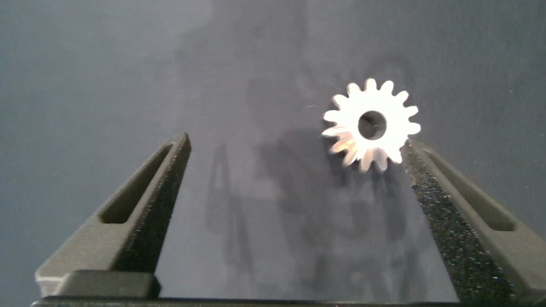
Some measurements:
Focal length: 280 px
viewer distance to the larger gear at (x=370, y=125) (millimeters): 181
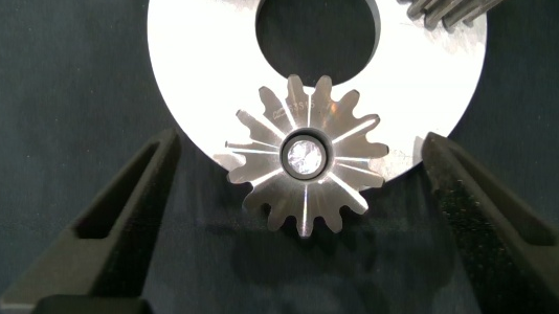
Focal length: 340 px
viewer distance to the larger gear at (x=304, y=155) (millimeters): 106
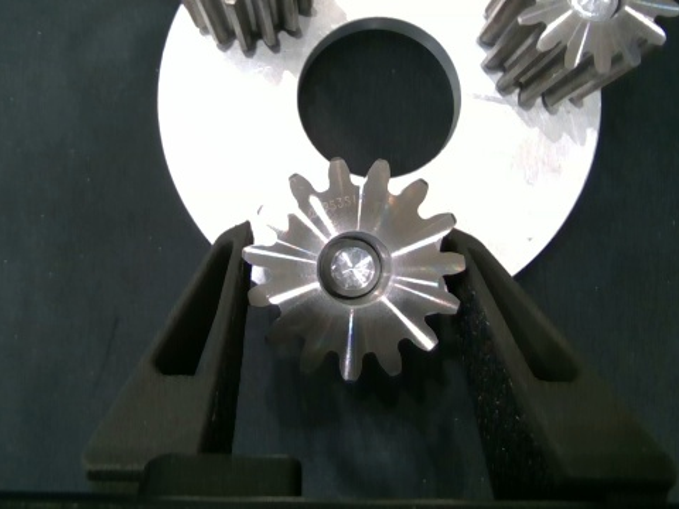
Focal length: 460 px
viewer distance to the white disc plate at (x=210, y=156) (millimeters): 143
